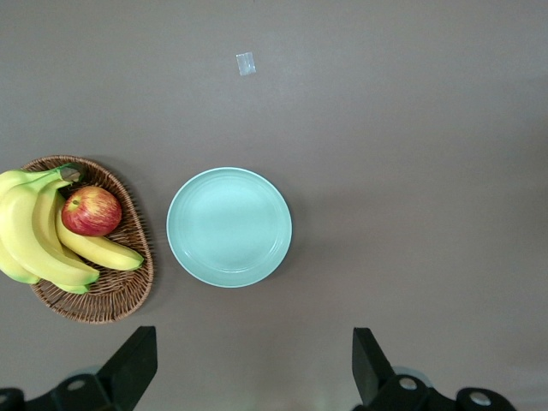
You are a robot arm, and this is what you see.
Which of these two is further from the camera: the point at (342, 388), the small pale scrap seen at (247, 63)?
A. the small pale scrap seen at (247, 63) B. the point at (342, 388)
-> B.
Can you tell how far the plate seen at (228, 226) is from the camera?
A. 0.267 meters B. 0.383 meters C. 0.548 meters D. 0.784 meters
-> C.
What depth does the camera see the point at (521, 347) at?
A. 0.294 meters B. 0.142 meters C. 0.608 meters D. 1.258 meters
-> C.
How far is the point at (276, 281) from me, looking through this camera?
A. 0.284 meters B. 0.200 meters C. 0.575 meters D. 0.404 meters
-> C.
